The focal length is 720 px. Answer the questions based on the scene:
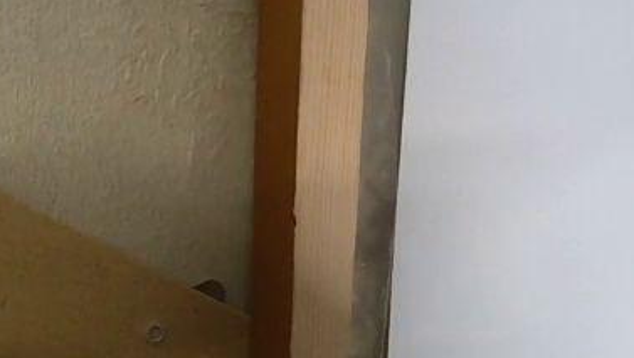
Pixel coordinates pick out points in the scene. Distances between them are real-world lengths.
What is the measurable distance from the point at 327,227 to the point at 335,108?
24 millimetres

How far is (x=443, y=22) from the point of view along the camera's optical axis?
187 millimetres

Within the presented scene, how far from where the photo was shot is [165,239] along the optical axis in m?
0.156

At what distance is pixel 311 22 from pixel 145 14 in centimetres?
3.5

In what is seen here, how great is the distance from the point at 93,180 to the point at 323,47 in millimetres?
54

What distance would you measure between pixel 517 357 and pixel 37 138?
146mm

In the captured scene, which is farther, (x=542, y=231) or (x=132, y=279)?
(x=542, y=231)

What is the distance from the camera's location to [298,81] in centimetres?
14.4

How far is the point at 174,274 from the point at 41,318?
3.0cm

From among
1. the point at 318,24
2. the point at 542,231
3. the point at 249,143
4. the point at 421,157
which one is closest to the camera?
the point at 318,24

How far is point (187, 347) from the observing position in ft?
0.518

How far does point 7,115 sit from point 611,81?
165mm

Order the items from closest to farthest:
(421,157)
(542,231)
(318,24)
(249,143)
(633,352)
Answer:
(318,24), (249,143), (421,157), (542,231), (633,352)

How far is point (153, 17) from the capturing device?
0.152 meters

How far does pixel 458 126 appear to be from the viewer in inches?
7.54

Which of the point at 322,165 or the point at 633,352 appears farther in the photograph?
the point at 633,352

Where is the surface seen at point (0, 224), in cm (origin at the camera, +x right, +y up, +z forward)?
(-6.2, -0.9, 13.8)

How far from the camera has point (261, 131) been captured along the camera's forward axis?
15.9 centimetres

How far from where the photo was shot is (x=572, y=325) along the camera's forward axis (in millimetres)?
220

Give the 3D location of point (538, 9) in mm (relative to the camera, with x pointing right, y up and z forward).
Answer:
(58, 44, 201)

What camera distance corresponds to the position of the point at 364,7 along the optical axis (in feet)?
0.491

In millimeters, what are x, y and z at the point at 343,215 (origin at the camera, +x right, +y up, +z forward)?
(5, -8, 151)
